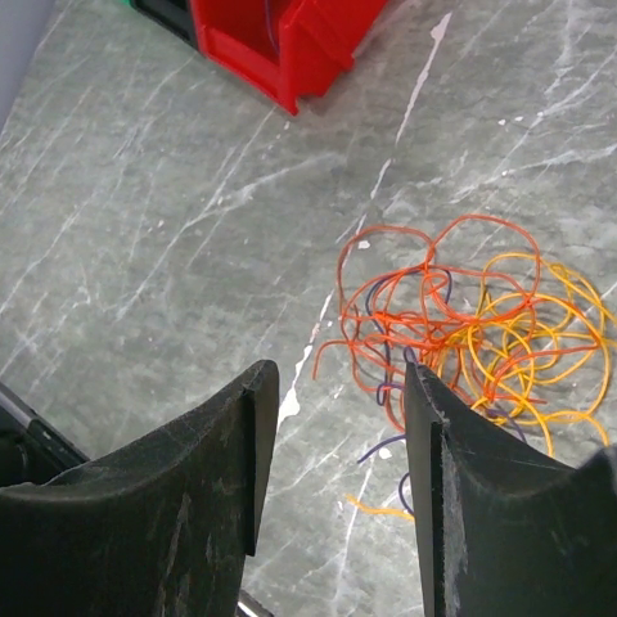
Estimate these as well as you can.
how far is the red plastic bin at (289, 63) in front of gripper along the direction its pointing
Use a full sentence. To be level with the red plastic bin, the gripper must still advance 288 millimetres.
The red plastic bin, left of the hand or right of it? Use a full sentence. Measured against the claw, the red plastic bin lies left.
